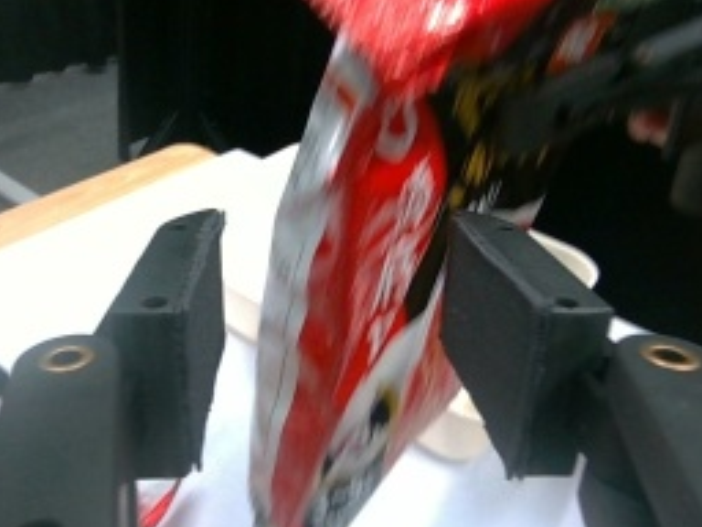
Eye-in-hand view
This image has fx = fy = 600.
> ok so point <86, 388> and point <300, 289>, which one is further away from the camera in this shot
Point <300, 289>.
> distance from camera to point <185, 6>?
1.349 meters.
> How far are point <61, 160> and point <357, 410> from each other?
1.946 meters.
> Which is closer: point <357, 410>, point <190, 20>?
Point <357, 410>.
> Which lies at the greater depth: point <61, 160> or point <289, 459>?
Point <61, 160>.
